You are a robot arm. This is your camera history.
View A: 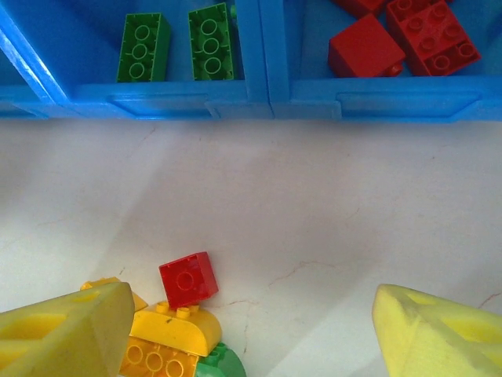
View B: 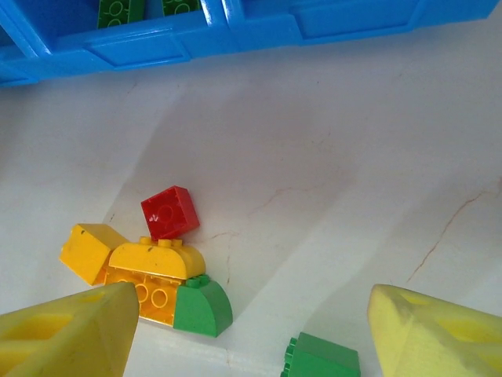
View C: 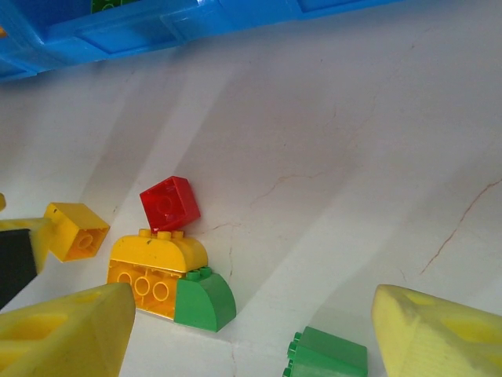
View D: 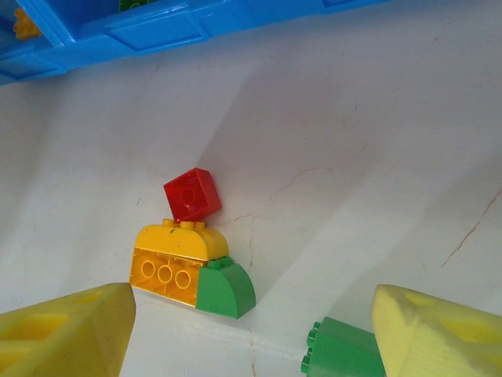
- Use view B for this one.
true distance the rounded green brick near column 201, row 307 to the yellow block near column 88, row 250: 10.0 cm
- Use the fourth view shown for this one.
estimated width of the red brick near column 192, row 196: 3.7 cm
